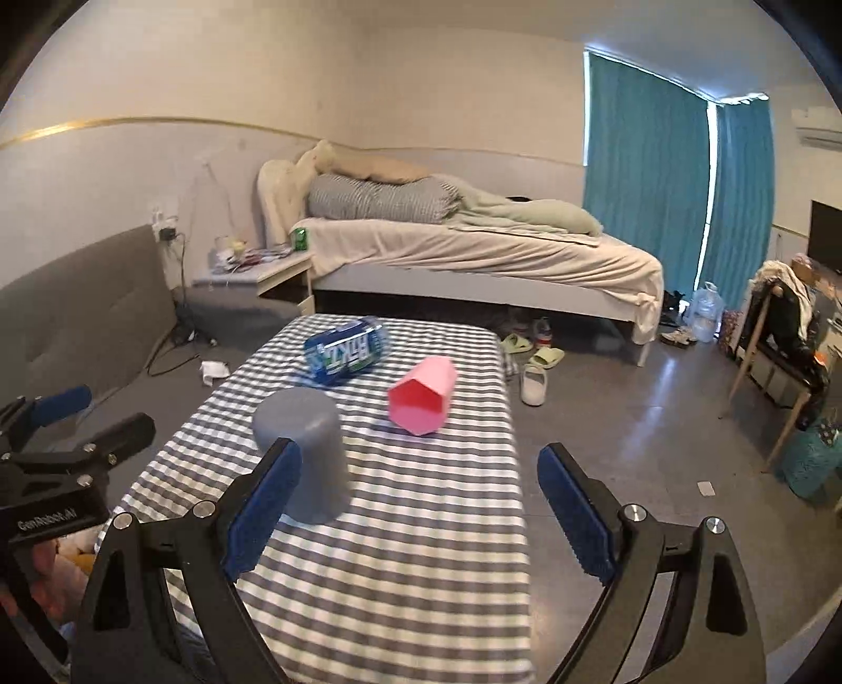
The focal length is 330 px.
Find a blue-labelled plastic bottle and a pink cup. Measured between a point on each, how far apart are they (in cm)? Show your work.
Blue-labelled plastic bottle: at (343, 352), depth ≈ 40.9 cm
Pink cup: at (419, 398), depth ≈ 32.9 cm
Difference in the image plane ≈ 10.8 cm
Depth difference = 40.9 - 32.9 = 8.0 cm
Total distance = sqrt(difference in the image plane^2 + depth difference^2) = sqrt(10.8^2 + 8.0^2) = 13.4 cm
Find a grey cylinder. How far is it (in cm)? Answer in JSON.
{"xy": [299, 414], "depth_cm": 21.6}
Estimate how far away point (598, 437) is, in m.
1.05
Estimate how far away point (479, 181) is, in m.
2.60
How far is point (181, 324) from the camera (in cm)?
92.3
